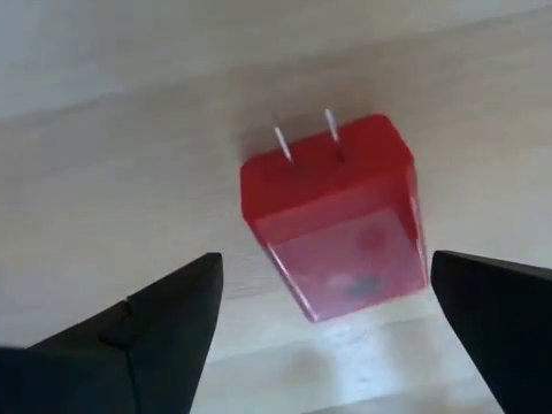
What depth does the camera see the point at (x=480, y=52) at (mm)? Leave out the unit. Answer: 99
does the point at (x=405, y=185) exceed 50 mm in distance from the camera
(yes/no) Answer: Yes
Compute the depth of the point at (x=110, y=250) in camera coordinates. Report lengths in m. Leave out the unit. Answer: 0.135
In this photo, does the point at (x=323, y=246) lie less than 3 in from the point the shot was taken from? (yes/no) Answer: No
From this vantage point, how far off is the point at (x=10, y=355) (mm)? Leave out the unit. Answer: 40
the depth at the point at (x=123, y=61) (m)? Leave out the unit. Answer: 0.093
